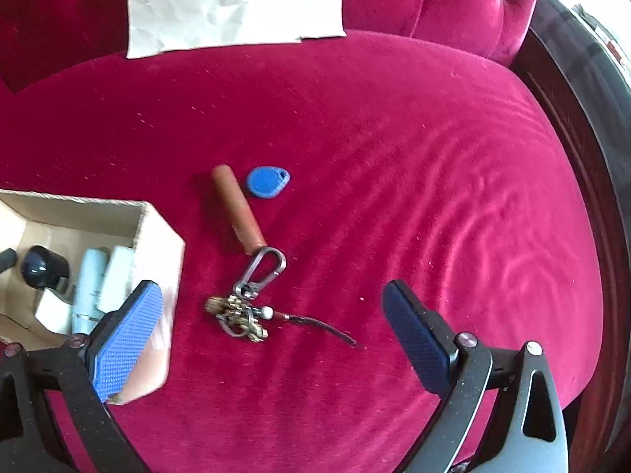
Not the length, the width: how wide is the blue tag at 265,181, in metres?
Around 0.034 m
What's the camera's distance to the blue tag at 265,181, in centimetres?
Around 22.0 cm
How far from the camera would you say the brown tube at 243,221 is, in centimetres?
Around 19.7 cm
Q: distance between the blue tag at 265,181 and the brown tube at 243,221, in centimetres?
Around 4.1 cm
